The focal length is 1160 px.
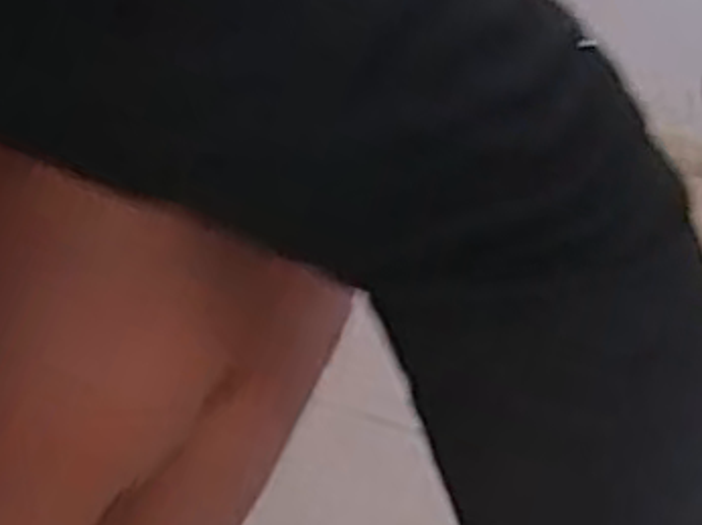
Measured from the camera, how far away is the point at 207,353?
0.349 metres

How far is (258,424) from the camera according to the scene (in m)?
0.385

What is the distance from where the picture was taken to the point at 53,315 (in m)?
0.325

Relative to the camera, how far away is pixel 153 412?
36.2cm

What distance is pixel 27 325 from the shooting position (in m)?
0.327

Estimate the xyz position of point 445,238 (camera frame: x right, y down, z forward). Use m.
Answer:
(0.023, -0.006, 0.281)

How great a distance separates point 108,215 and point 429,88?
9.3 centimetres

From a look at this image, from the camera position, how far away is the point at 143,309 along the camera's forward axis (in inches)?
12.99

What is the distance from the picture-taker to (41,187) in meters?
0.291

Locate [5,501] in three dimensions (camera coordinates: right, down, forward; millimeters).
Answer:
(-99, 68, 370)

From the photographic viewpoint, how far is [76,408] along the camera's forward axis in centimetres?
35.3

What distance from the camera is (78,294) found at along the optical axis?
0.321 m

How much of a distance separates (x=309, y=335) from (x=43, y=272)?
78 mm

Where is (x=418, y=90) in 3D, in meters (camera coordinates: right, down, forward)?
(0.015, -0.039, 0.258)

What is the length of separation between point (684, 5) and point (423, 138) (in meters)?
0.547

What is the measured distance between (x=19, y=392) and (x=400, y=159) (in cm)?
13.8
